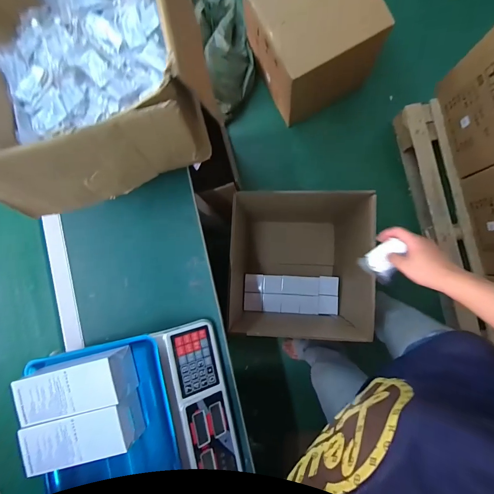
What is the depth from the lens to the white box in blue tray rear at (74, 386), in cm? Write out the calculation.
Edges: (14, 404), (136, 372)
Physical size parallel to the image plane ≈ 20.2 cm
Apparent size = sqrt((136 - 14)^2 + (404 - 372)^2) = 126 px
Focal length ≈ 300 px
Depth = focal length * physical size / apparent size = 300 * 20.2 / 126 = 48.1 cm
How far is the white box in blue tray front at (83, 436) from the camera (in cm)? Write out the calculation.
Edges: (21, 454), (134, 426)
Physical size parallel to the image plane ≈ 18.7 cm
Apparent size = sqrt((134 - 21)^2 + (454 - 426)^2) = 116 px
Depth = focal length * physical size / apparent size = 300 * 18.7 / 116 = 48.4 cm
